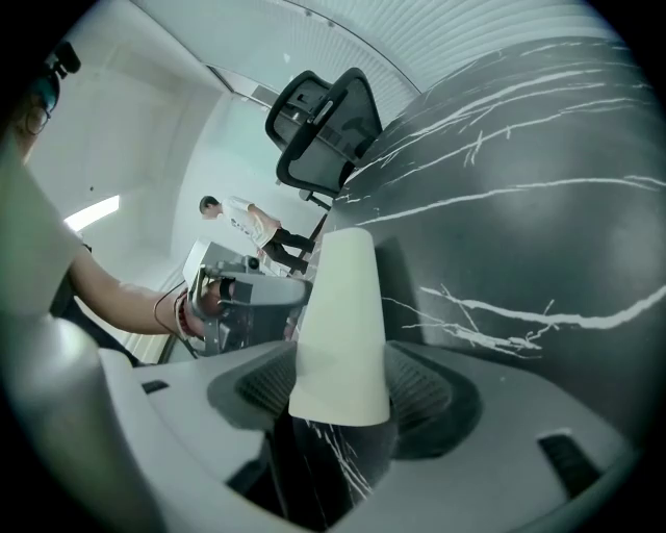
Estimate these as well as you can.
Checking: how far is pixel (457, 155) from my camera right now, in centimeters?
12
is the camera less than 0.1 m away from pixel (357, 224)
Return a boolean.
False
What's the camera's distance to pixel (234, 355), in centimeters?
7
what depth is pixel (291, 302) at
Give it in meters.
0.13
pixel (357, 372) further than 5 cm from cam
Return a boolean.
True
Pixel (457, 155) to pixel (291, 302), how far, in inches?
9
